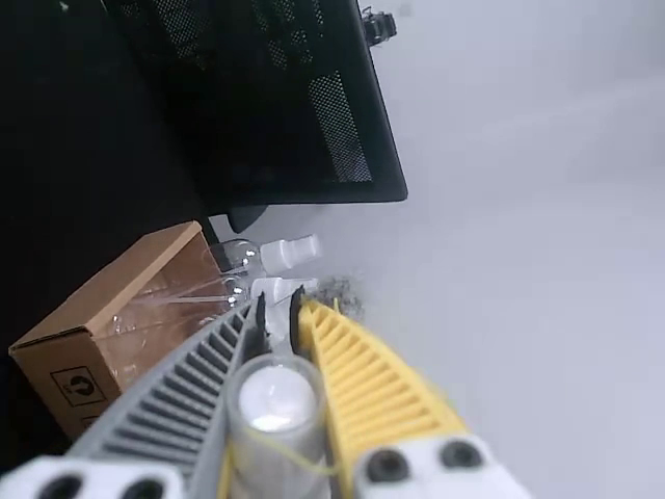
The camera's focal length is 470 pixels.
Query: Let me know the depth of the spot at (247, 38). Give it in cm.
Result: 50.1
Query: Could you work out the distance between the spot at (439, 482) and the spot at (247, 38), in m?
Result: 0.507
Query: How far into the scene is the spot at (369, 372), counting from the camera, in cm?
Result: 10.0
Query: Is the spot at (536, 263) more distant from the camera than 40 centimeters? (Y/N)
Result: Y.
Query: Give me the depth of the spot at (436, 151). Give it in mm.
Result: 1254
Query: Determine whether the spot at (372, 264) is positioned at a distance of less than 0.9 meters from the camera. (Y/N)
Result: N.
